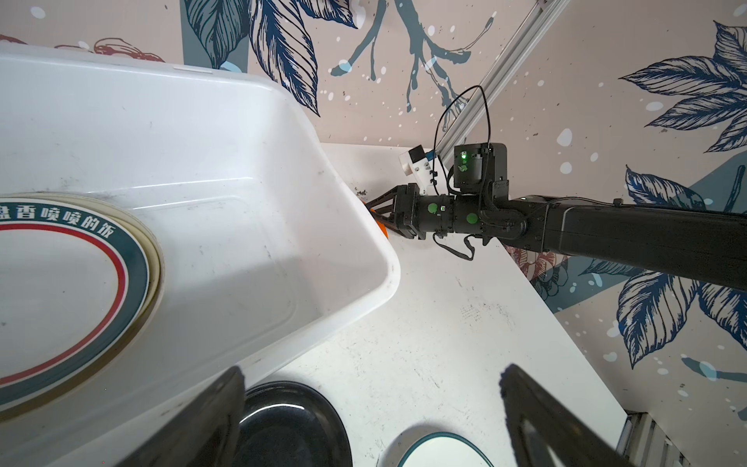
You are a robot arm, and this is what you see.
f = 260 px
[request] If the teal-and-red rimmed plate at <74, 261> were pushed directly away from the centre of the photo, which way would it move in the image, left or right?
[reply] Left.
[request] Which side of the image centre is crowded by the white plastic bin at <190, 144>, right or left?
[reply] Left.
